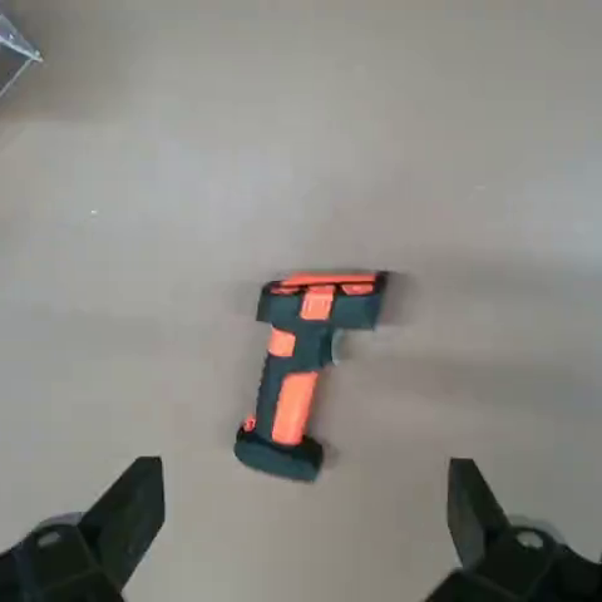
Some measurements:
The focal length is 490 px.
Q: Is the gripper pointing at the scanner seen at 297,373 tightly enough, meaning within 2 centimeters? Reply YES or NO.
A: NO
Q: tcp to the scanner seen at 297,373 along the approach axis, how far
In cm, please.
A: approximately 25.1 centimeters
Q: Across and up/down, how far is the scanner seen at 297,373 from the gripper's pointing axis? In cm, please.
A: left: 2.7 centimeters; down: 3.6 centimeters
